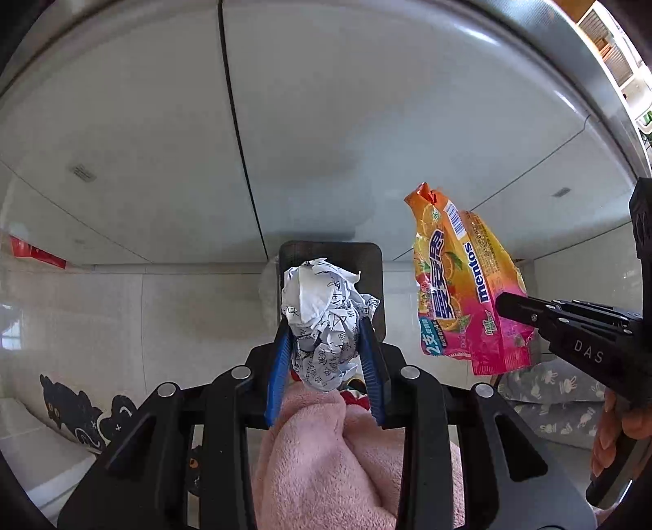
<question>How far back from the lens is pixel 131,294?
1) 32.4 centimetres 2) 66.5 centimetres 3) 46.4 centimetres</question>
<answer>2</answer>
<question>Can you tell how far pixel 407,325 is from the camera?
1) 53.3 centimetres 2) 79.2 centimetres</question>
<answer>2</answer>
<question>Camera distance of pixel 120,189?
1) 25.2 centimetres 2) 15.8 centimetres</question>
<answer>1</answer>
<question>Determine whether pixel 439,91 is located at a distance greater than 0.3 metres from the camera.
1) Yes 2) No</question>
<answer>2</answer>
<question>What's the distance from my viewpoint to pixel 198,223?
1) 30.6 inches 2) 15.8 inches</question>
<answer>2</answer>
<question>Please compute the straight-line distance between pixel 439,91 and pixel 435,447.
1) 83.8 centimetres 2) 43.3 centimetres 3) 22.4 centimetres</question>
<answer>3</answer>
